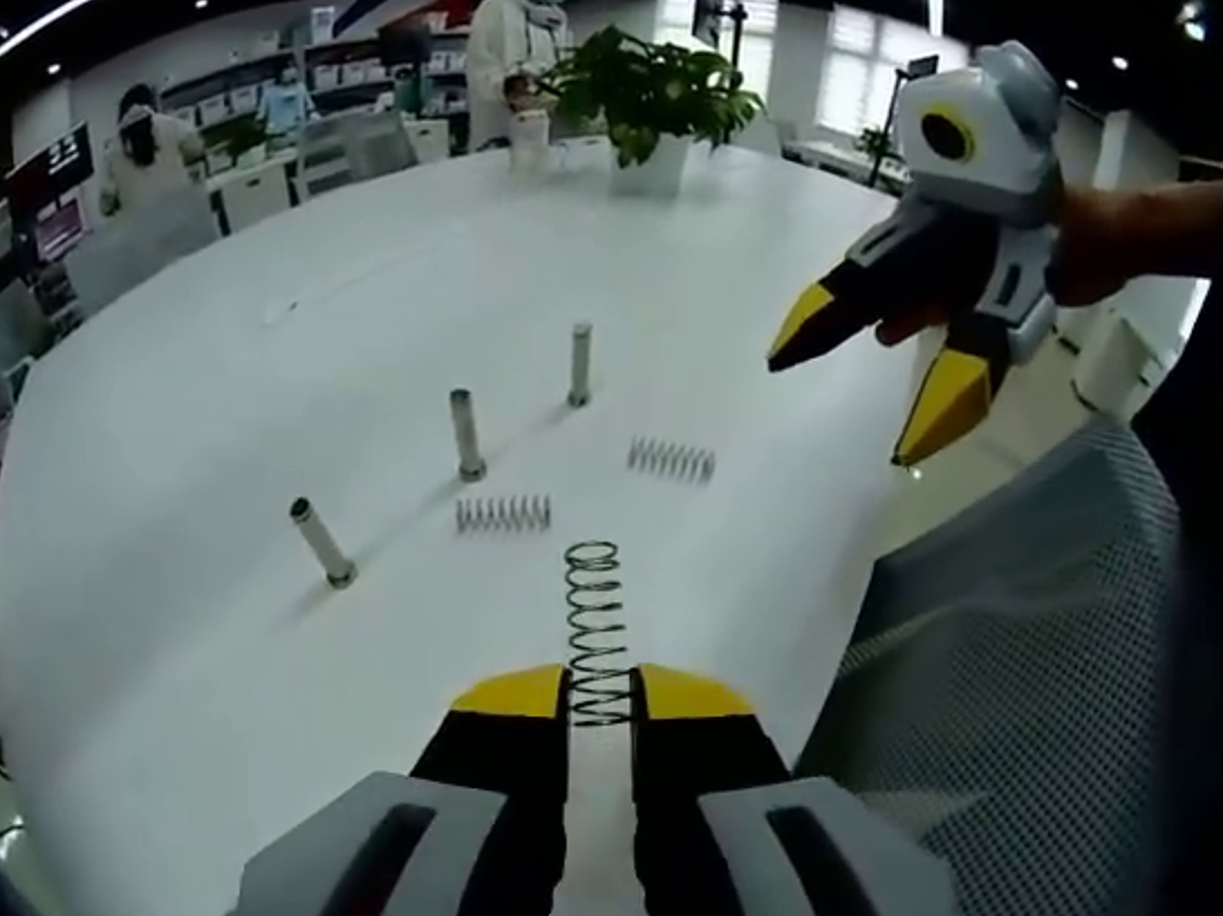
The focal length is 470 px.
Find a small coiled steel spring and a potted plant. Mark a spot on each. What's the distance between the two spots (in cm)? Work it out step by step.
Small coiled steel spring: at (661, 458), depth ~ 29.5 cm
Potted plant: at (661, 95), depth ~ 62.0 cm
Gap across the image ~ 59.6 cm
Depth gap = 62.0 - 29.5 = 32.5 cm
Total distance = sqrt(gap across the image**2 + depth gap**2) = sqrt(59.6**2 + 32.5**2) = 67.9 cm
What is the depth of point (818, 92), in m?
3.699
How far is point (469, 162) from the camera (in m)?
1.033
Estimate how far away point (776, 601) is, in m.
0.227
